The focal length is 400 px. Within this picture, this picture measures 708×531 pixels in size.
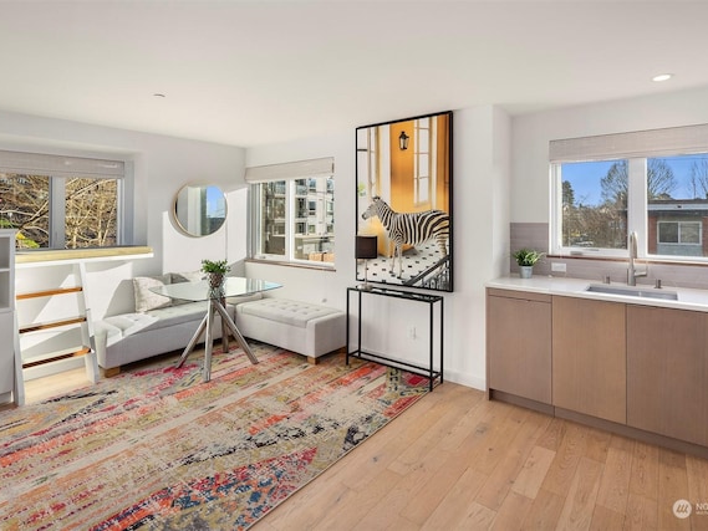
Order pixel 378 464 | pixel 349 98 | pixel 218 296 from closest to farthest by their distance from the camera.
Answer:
1. pixel 378 464
2. pixel 349 98
3. pixel 218 296

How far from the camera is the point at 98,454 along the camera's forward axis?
2474 mm

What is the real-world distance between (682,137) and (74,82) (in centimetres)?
424

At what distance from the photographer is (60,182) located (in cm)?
413

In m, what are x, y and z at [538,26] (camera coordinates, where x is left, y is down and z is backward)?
(-0.89, -1.16, -1.90)

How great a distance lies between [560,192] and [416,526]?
9.23 ft

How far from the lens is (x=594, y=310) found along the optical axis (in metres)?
2.62

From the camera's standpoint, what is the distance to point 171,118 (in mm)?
3754

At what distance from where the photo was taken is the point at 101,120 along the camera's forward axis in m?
3.79

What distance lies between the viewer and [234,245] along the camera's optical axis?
5.31m

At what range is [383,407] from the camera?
3.03m

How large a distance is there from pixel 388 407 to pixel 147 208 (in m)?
3.38

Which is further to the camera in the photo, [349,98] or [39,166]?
[39,166]

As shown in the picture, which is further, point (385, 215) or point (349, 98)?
point (385, 215)

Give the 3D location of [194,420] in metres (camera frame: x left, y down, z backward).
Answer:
(1.12, 1.10, -2.87)

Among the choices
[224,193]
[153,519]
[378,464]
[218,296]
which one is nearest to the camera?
[153,519]

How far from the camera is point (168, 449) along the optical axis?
8.27ft

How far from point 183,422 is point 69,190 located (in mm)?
2887

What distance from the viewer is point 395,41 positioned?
82.0 inches

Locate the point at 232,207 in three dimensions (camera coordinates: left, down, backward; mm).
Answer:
(1572, -758, -5232)

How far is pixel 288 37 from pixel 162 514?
2458mm

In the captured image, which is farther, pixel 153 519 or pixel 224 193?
pixel 224 193

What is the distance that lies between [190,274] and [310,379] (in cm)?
204
